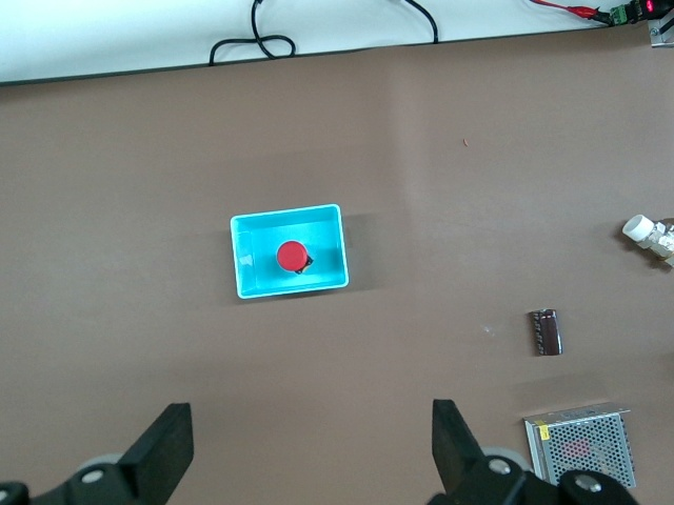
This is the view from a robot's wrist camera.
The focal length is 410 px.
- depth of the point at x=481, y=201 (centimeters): 59.8
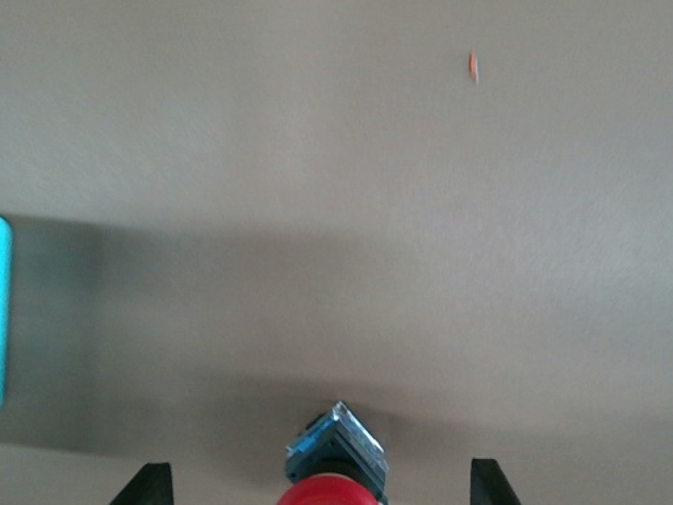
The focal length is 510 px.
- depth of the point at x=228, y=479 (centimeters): 24.6
